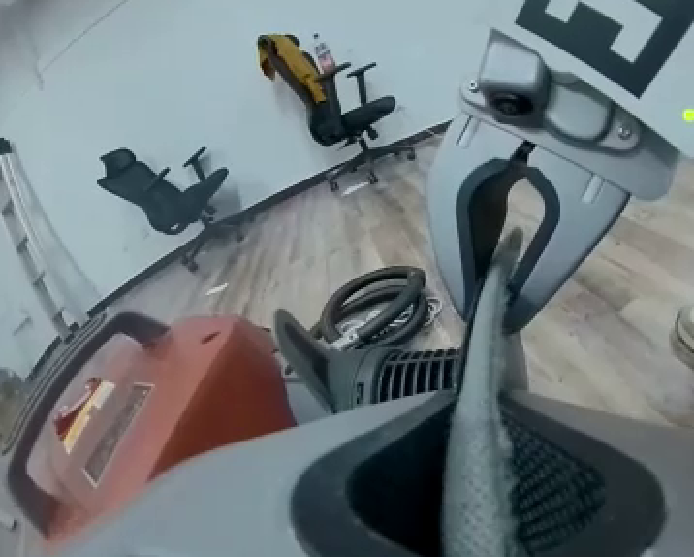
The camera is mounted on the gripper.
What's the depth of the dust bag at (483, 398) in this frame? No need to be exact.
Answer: 9 cm
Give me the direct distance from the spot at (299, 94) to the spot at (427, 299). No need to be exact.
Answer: 182 cm
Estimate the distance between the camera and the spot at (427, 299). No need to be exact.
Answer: 76 cm
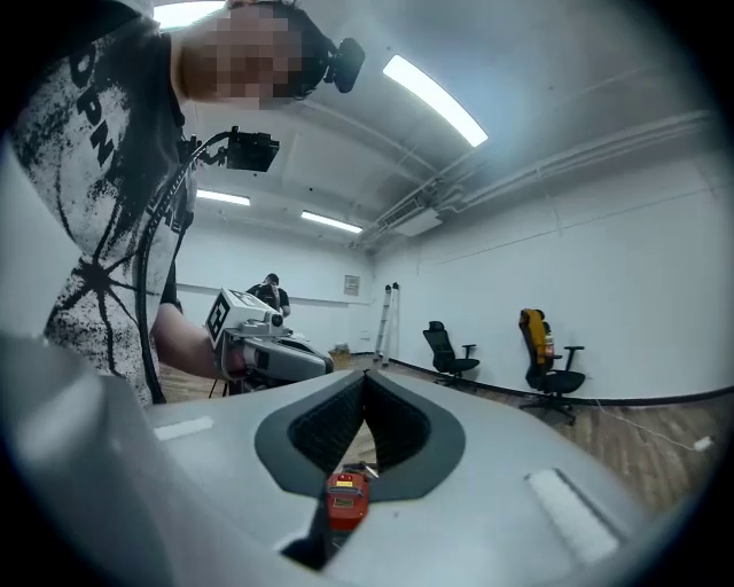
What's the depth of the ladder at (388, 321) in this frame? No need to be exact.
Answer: 446 cm
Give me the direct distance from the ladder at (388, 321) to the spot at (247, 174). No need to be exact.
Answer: 446 cm
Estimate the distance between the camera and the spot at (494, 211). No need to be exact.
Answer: 242 cm
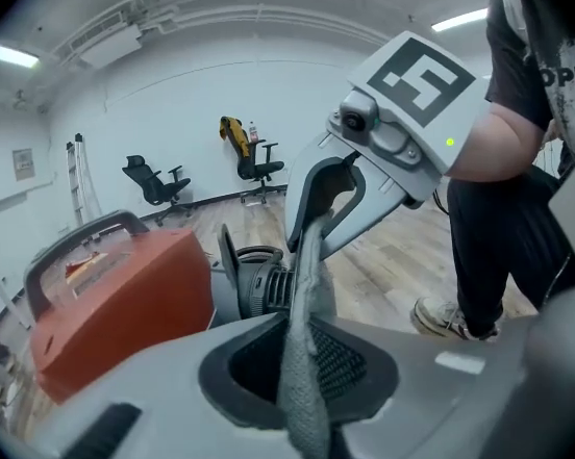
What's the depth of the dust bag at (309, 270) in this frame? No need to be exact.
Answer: 12 cm
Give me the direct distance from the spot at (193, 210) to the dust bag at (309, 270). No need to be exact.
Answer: 261 cm
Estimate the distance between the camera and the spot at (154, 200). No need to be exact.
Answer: 184 cm
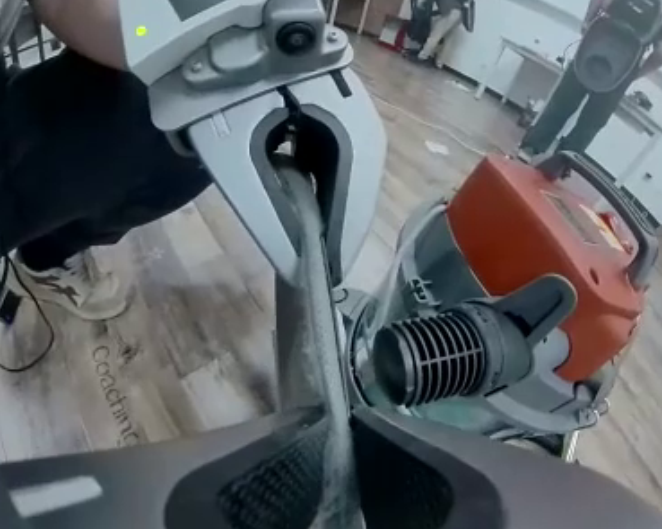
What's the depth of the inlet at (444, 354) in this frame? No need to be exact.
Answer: 14 cm
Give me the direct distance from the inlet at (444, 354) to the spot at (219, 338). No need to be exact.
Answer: 47 cm
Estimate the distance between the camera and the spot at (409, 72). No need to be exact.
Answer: 248 cm
